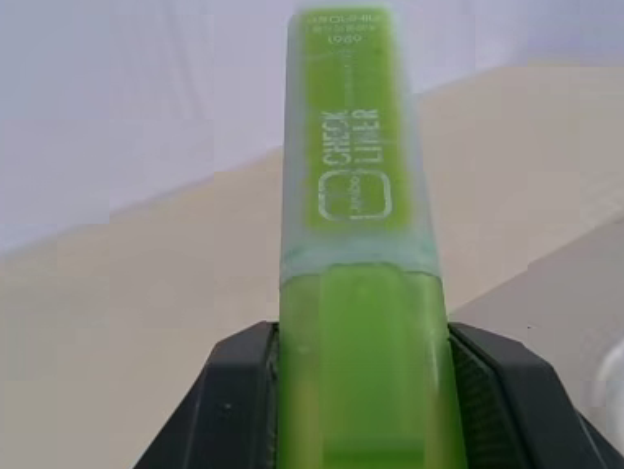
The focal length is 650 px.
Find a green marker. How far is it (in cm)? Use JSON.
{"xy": [371, 442], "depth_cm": 8.0}
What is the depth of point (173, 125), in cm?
58.5
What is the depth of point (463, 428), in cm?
8.3
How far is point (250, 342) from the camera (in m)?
0.090
